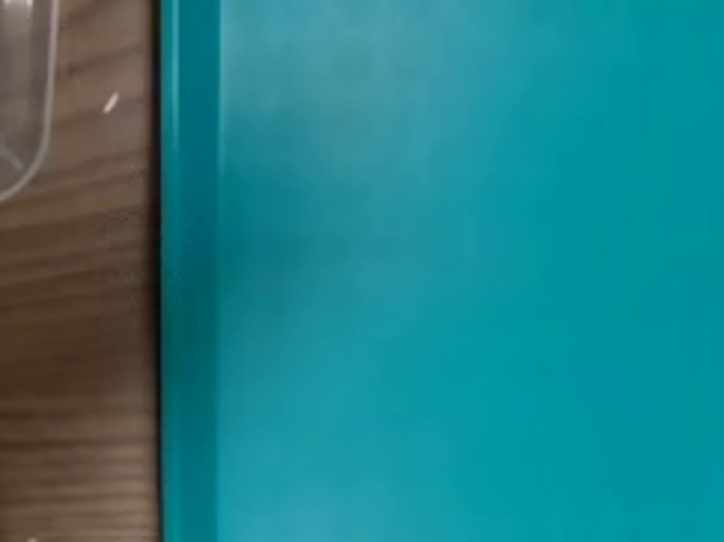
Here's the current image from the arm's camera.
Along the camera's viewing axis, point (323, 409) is 29.6 cm out.
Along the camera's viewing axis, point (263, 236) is 28.0 cm out.
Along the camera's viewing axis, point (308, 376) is 29.2 cm out.
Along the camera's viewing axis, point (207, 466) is 29.1 cm out.
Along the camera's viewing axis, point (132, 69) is 26.3 cm out.
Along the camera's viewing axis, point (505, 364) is 30.6 cm out.
